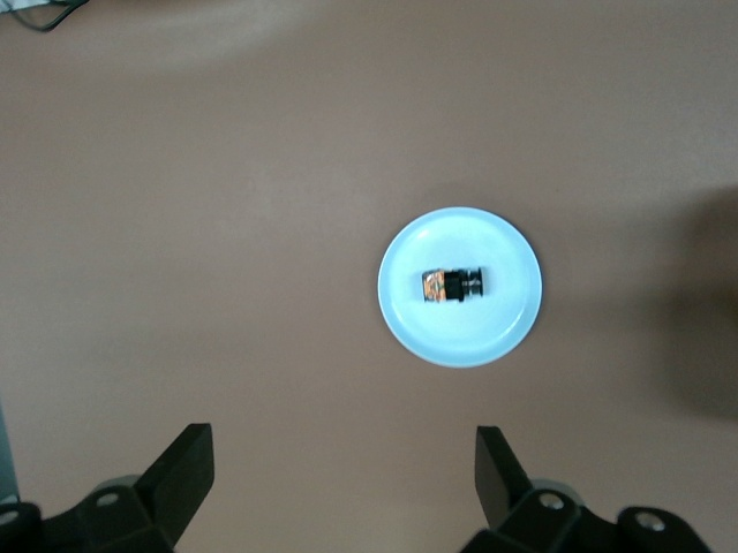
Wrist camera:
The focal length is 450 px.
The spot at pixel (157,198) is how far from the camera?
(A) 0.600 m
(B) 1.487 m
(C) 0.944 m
A
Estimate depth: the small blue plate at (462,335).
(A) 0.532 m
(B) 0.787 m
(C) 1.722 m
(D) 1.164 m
A
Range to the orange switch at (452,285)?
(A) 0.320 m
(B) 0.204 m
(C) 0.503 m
C
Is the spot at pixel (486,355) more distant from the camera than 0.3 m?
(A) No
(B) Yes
B
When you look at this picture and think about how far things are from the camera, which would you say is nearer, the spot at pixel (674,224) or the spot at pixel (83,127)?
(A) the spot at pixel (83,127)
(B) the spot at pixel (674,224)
B
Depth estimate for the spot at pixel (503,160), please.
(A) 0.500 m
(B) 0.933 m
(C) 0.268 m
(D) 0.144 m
A
